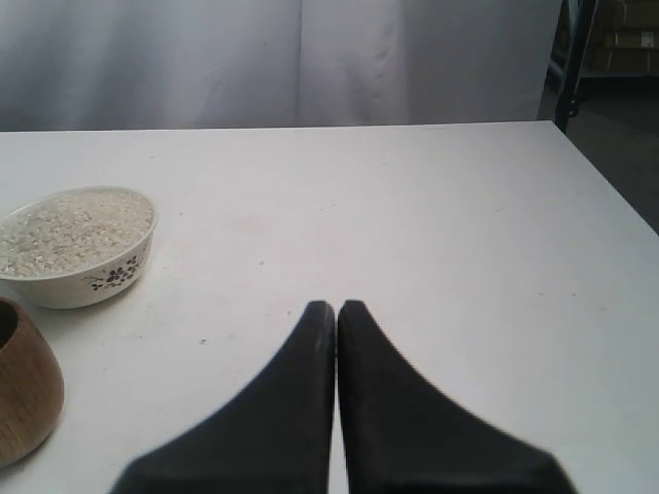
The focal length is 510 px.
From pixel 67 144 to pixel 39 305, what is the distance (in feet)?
1.136

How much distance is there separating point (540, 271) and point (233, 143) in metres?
0.400

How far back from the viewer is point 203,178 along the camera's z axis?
0.571m

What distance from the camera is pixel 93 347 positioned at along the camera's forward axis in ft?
1.183

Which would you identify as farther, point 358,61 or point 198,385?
point 358,61

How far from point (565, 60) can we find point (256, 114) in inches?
21.45

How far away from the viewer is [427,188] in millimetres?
545

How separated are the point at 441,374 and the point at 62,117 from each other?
827 millimetres

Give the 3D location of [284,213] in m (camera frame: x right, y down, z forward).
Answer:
(-0.044, -0.012, 0.507)

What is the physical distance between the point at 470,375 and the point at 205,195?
1.085 ft

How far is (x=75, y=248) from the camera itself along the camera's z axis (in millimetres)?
376

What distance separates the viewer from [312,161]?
1.984ft

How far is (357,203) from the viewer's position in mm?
522

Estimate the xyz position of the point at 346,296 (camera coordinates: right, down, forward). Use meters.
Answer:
(0.014, 0.056, 0.401)

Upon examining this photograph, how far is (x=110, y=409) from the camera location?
1.043ft

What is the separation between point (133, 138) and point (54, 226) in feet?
0.967

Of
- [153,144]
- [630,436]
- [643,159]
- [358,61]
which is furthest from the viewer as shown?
[643,159]

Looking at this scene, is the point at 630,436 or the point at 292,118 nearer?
the point at 630,436

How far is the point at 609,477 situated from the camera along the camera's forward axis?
27.7 cm

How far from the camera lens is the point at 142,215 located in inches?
16.13

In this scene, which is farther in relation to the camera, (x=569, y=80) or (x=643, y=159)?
(x=643, y=159)

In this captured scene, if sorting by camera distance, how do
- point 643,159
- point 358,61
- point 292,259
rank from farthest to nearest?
point 643,159 > point 358,61 > point 292,259

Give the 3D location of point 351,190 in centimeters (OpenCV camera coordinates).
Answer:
(2.4, -3.7, 54.3)
